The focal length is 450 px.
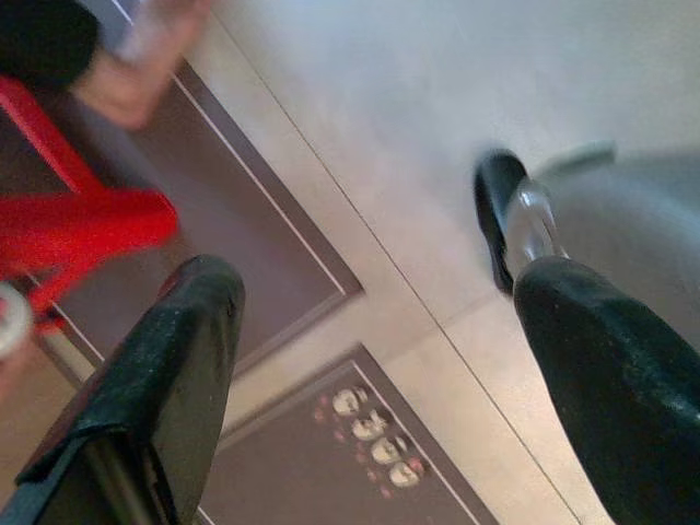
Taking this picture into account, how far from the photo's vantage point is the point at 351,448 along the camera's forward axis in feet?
2.381

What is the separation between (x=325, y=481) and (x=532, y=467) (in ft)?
1.093

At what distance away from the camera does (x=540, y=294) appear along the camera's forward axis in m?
0.090

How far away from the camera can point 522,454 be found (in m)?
0.686

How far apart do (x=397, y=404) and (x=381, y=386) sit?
3.9cm

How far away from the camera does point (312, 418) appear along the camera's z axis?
72.0 cm

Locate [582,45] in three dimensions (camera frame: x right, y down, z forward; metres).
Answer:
(0.277, -0.258, 0.534)

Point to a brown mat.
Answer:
[272, 283]

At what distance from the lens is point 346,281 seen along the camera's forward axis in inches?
25.59

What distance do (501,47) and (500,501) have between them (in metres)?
0.674

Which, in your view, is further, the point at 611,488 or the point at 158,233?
the point at 158,233

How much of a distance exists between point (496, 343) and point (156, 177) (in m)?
0.539

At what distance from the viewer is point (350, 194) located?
24.20 inches

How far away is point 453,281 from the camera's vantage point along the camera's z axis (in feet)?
2.070

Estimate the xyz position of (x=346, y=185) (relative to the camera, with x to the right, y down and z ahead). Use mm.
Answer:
(-8, -102, 612)

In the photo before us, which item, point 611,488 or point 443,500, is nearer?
point 611,488

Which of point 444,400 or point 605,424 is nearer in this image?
point 605,424

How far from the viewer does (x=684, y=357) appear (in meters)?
0.061
